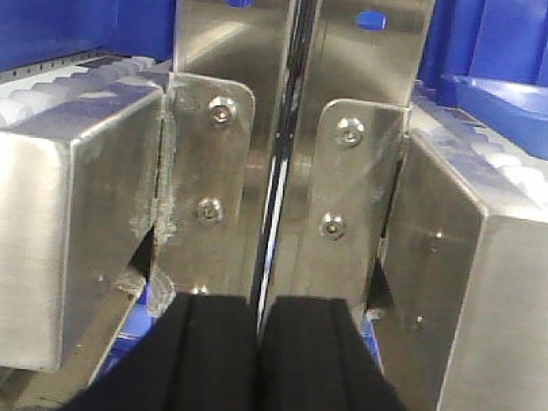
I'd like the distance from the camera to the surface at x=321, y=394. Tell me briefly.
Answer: Around 8.8 centimeters.
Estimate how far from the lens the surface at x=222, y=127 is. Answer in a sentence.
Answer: It's roughly 30.3 centimeters from the lens.
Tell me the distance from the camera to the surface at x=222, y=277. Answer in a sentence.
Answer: Its depth is about 33.0 centimeters.
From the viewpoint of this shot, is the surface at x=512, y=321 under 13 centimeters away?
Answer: no
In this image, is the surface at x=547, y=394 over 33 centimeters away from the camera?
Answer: no
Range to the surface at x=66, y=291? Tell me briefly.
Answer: Close to 18.7 centimeters.
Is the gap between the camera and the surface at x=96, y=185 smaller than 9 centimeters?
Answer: no
